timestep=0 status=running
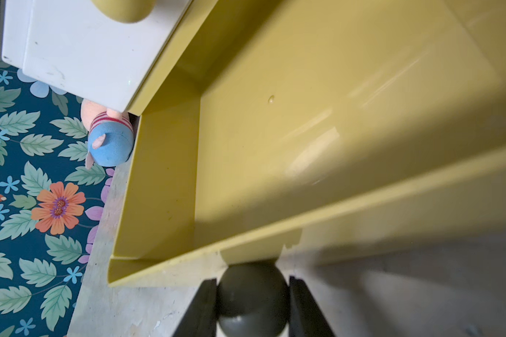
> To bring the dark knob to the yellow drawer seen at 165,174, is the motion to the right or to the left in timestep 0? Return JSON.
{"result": "left"}
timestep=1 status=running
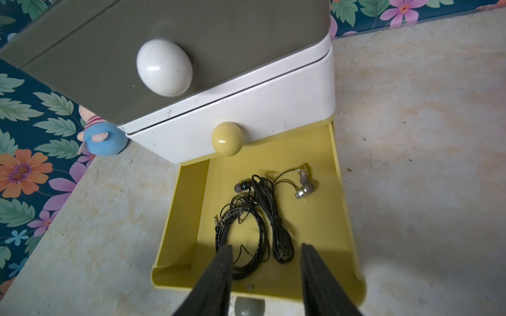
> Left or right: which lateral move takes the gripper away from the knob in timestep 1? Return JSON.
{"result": "right"}
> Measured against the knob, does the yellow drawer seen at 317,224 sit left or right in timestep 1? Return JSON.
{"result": "right"}
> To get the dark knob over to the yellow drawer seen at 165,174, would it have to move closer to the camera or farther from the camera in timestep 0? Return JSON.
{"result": "farther"}
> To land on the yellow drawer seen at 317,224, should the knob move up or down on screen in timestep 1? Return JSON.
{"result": "down"}
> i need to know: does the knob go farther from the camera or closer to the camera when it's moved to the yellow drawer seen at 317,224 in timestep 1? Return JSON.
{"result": "farther"}
